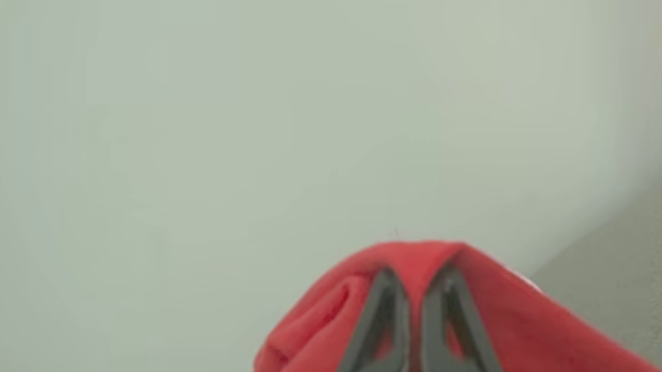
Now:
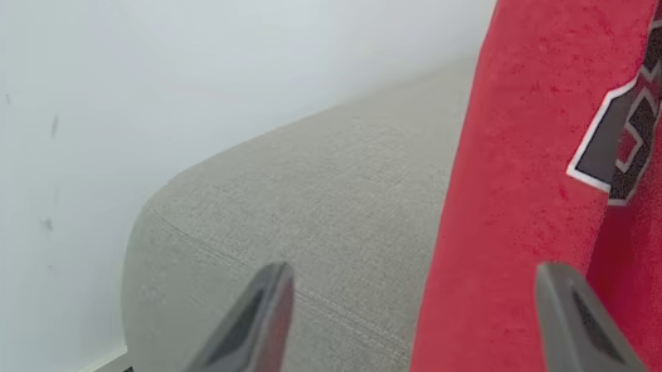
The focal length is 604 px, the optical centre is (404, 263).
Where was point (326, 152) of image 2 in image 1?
[628, 295]
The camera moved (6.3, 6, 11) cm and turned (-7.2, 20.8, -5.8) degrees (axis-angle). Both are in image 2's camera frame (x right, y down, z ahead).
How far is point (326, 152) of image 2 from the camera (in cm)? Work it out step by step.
Same point in image 1: (628, 295)
Lens distortion: small
With the camera's turn undone = (628, 295) rotated by (7.2, -20.8, 5.8) degrees = (399, 229)
Parallax in y = 229 − 152 = 77 px
Pixels from centre = 229 − 263 = -34 px
Depth = (focal length × move down − pixels from centre × move ahead) ÷ parallax = (604 × 6 − (-34) × 11) ÷ 77 = (3624 − (-374)) ÷ 77 = 3998 ÷ 77 = 51.9 cm
